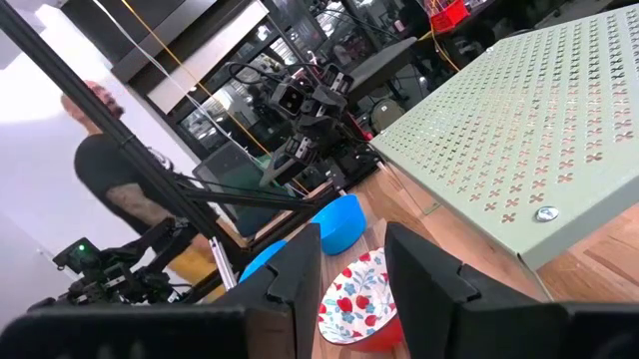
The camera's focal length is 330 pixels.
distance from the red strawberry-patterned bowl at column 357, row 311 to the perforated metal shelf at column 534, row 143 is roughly 25.7cm
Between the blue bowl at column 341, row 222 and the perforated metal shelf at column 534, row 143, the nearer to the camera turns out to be the perforated metal shelf.
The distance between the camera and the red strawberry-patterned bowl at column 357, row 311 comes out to 36.6cm.
